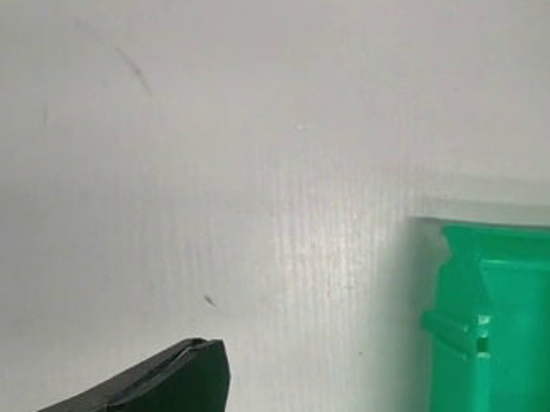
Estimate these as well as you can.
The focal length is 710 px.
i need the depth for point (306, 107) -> About 0.384 metres
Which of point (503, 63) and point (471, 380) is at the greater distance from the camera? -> Point (503, 63)
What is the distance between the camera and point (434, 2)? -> About 0.394 metres
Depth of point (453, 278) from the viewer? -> About 0.358 metres
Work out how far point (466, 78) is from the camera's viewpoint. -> About 0.398 metres
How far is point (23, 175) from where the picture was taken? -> About 0.364 metres
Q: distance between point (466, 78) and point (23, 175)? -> About 0.235 metres
